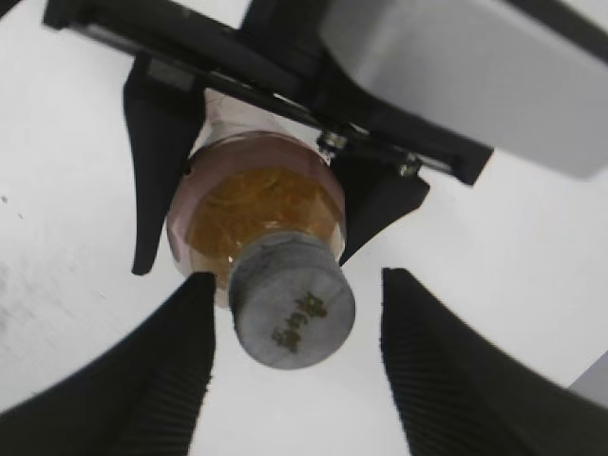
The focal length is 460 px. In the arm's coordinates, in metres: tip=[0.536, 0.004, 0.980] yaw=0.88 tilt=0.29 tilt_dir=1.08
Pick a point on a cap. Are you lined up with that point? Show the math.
Cap: pixel (292, 300)
Going straight down, the gripper lands at: (301, 308)
Error right in the image ~ -0.006 m
Error up in the image ~ 0.011 m
Image right, in the arm's axes = (cos(yaw), sin(yaw)) = (cos(0.88), sin(0.88)) = (0.637, 0.771)
Image up, in the arm's axes = (-sin(yaw), cos(yaw)) = (-0.771, 0.637)
Move = error right * image right + error up * image up = -0.006 * (0.637, 0.771) + 0.011 * (-0.771, 0.637) = (-0.012, 0.002) m
Target = tip + move = (0.536, 0.004) + (-0.012, 0.002) = (0.524, 0.006) m
Distance to move = sqrt((-0.012)**2 + 0.002**2) = 0.012 m
Lined up (within 0.02 m)? 0.012 < 0.02, so yes
